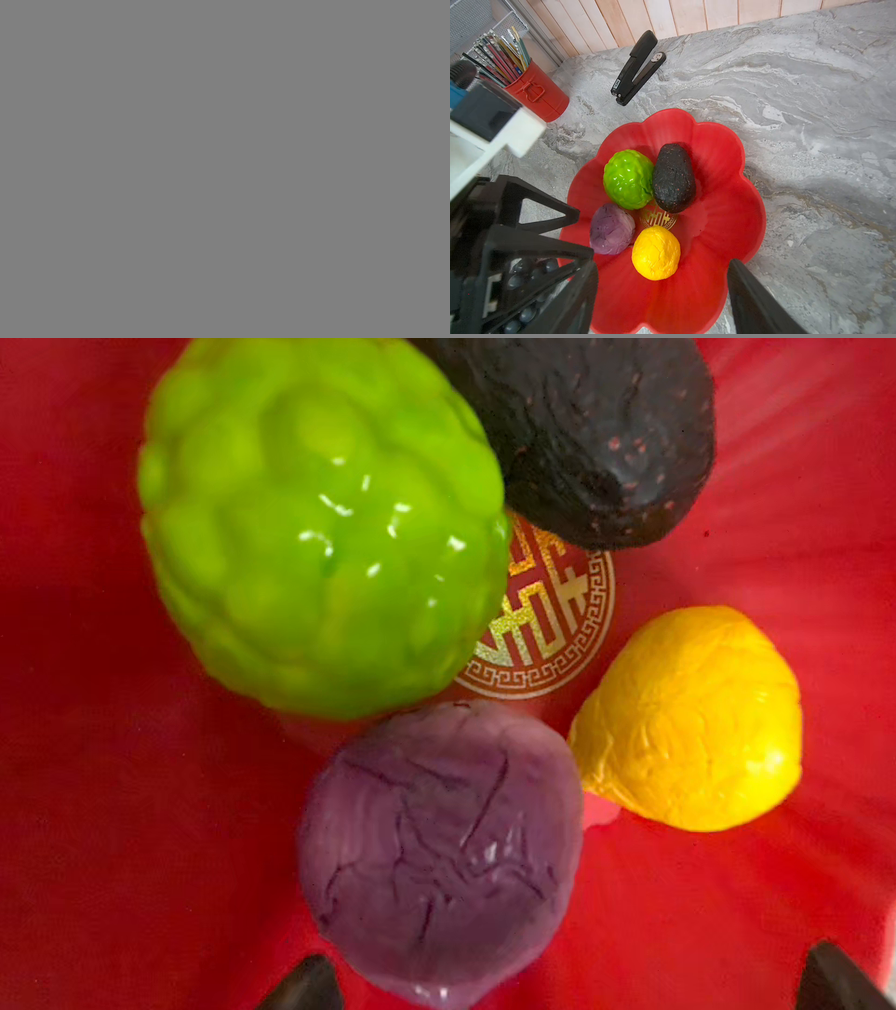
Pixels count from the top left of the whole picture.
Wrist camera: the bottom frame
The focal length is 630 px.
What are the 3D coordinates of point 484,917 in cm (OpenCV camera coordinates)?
(0.8, 4.1, 11.7)

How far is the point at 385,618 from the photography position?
10.8 cm

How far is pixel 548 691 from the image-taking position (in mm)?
176

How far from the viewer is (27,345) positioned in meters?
0.127

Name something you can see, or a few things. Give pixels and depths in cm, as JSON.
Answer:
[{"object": "purple fruit", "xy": [443, 852], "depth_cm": 11.7}]

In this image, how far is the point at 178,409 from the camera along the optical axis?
0.104 meters

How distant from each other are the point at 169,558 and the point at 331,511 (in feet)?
0.089

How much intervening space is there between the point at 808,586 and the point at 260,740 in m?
0.155

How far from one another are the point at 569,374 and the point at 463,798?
0.081m

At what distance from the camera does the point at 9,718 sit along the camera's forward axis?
12.7 centimetres

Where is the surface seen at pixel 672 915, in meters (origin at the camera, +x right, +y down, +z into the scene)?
(0.058, 0.058, 0.157)

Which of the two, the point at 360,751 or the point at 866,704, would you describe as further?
the point at 866,704

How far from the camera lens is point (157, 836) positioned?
0.450 feet

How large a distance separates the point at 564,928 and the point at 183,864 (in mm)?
85

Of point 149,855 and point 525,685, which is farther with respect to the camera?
point 525,685

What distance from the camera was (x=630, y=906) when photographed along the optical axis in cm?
16.0

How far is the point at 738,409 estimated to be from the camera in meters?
0.173

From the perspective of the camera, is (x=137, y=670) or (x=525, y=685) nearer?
(x=137, y=670)
